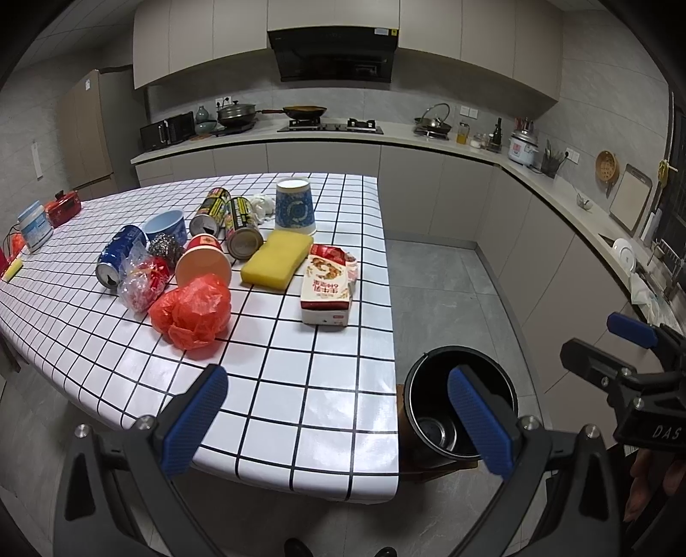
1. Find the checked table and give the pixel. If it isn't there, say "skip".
column 300, row 386
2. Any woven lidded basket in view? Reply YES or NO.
NO.
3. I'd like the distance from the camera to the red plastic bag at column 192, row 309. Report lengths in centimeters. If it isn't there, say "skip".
22.8
